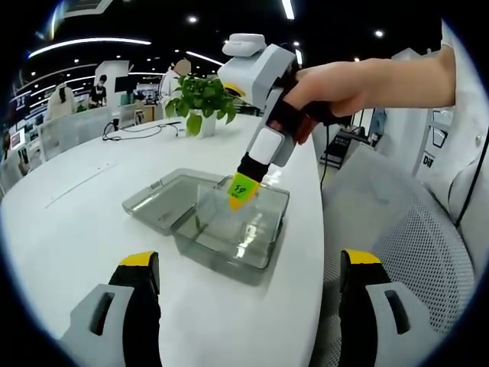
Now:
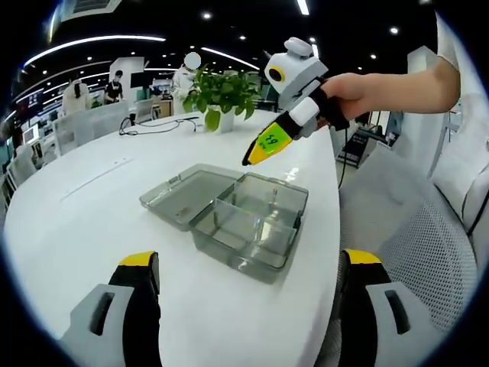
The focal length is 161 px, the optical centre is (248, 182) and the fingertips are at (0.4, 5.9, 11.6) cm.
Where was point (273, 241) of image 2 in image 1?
[256, 242]
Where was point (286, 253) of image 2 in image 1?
[269, 254]
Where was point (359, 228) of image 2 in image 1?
[343, 228]
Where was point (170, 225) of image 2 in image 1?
[152, 230]
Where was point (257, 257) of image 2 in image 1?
[240, 259]
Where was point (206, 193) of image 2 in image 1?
[187, 197]
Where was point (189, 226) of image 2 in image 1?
[171, 231]
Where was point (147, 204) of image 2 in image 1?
[130, 210]
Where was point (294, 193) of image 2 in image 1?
[275, 195]
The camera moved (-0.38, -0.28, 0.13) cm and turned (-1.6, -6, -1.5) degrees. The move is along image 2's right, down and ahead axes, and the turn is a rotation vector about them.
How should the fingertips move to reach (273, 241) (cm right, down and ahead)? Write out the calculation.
Match in image 1: (256, 242)
Lens distortion: small
Without the rotation = (256, 242) rotated by (1.6, 6, 1.5) degrees = (271, 238)
Parallax in y = 238 - 241 = -3 px, too small to triangulate
Depth by eye ≈ 21.9 cm
Right of the camera ≈ 3.6 cm
Down from the camera ≈ 8.4 cm
Offset = (right, down, depth) - fingertips = (3.6, 8.4, 21.9) - (0.4, 5.9, 11.6) = (3.2, 2.5, 10.3) cm
Would the fingertips close on that exact spot? no
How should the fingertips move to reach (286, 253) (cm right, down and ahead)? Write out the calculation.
Match in image 1: (269, 254)
Lens distortion: small
Without the rotation = (269, 254) rotated by (1.6, 6, 1.5) degrees = (284, 251)
Parallax in x = 284 - 286 = -2 px, too small to triangulate
Depth by eye ≈ 17.8 cm
Right of the camera ≈ 4.6 cm
Down from the camera ≈ 8.6 cm
Offset = (right, down, depth) - fingertips = (4.6, 8.6, 17.8) - (0.4, 5.9, 11.6) = (4.2, 2.7, 6.2) cm
Would the fingertips close on that exact spot? no
